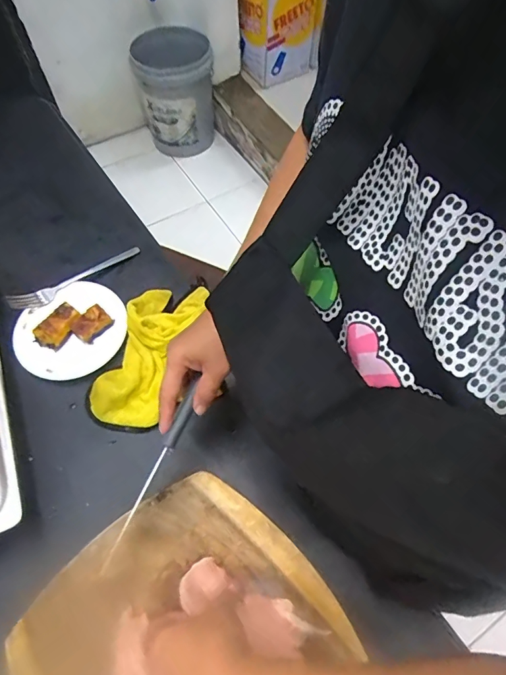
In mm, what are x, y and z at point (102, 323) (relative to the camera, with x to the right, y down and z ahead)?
(-204, -19, 600)

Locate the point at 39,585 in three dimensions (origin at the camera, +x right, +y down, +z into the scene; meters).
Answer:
(-0.226, 0.263, 0.469)

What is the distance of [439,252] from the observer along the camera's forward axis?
0.611 feet

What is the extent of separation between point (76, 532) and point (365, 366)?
0.424m

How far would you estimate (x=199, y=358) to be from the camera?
0.431 m

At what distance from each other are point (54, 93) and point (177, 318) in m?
1.378

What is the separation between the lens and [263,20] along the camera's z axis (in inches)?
62.12

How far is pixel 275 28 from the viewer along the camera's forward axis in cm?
157.6

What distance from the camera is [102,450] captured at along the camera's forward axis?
0.543 meters

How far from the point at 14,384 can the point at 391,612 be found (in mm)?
511

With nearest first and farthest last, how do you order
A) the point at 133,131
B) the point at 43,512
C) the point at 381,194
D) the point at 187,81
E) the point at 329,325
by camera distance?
the point at 381,194
the point at 329,325
the point at 43,512
the point at 187,81
the point at 133,131

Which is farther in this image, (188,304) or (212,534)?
(188,304)

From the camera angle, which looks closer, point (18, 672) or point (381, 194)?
point (381, 194)

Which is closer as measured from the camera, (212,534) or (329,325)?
(329,325)

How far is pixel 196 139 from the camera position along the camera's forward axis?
1753mm

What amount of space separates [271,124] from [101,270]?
123.0cm

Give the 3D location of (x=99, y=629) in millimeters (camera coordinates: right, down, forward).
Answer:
(-147, 280, 425)

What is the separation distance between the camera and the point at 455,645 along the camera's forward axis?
43.3 centimetres

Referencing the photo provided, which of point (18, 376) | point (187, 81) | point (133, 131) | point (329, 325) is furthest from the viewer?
point (133, 131)

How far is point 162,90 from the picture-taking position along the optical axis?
60.31 inches

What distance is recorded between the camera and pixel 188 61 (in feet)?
5.141

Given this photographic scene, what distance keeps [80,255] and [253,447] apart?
420mm

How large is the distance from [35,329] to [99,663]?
38.8 centimetres
